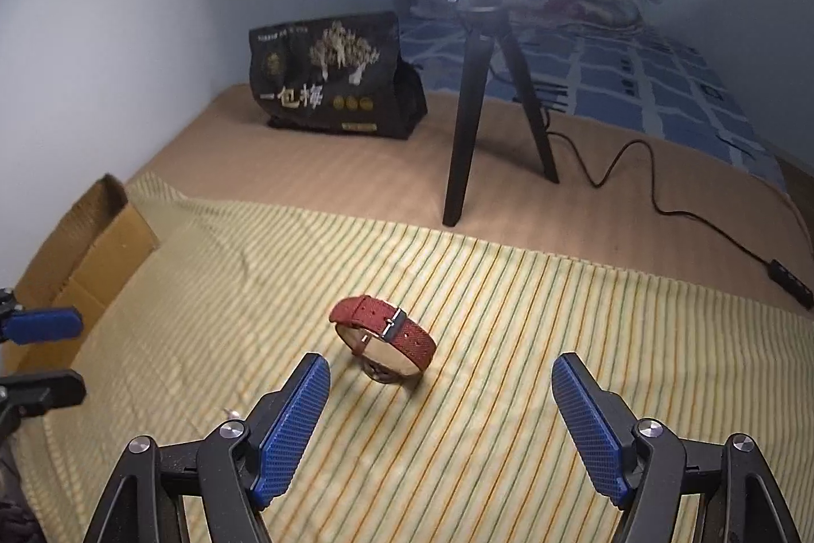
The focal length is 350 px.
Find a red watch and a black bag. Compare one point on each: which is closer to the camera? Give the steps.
Red watch: at (376, 333), depth ≈ 17.1 cm
Black bag: at (338, 74), depth ≈ 34.6 cm
Comparison: 17.1 < 34.6
Closer: red watch
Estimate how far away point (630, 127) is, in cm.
41.8
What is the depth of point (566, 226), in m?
0.285
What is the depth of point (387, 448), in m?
0.178
